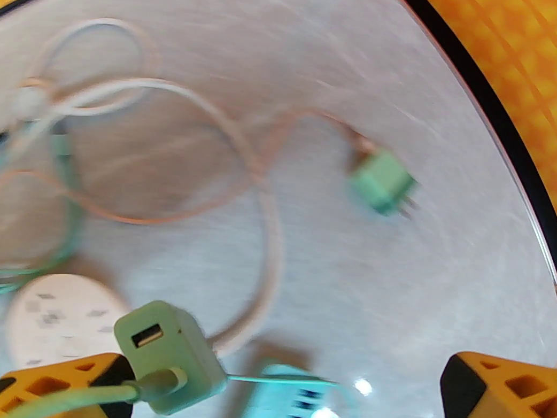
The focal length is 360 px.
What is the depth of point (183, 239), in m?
0.261
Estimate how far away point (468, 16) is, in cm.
41.3
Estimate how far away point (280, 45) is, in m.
0.335
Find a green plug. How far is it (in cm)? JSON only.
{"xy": [381, 180], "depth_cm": 29.1}
